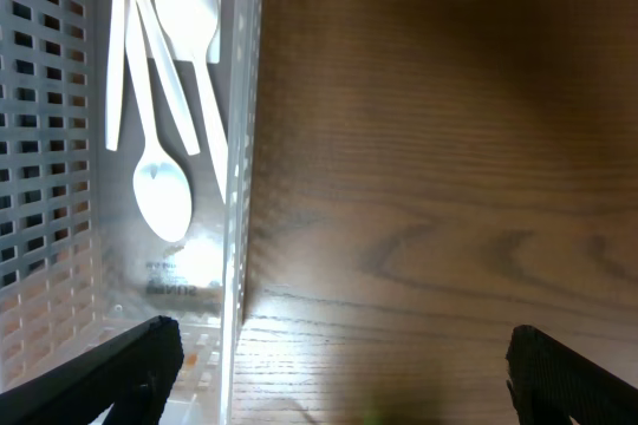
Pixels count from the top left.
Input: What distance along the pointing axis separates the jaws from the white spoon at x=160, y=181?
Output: 17.0 centimetres
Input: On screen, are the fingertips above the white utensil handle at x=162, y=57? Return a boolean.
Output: False
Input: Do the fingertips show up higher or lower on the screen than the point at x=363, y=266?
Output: Lower
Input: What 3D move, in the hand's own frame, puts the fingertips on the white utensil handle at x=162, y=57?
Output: 11.5 centimetres to the left, 5.9 centimetres up and 18.9 centimetres forward
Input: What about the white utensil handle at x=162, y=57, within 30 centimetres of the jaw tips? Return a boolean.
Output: True
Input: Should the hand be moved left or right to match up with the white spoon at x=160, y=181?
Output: Left
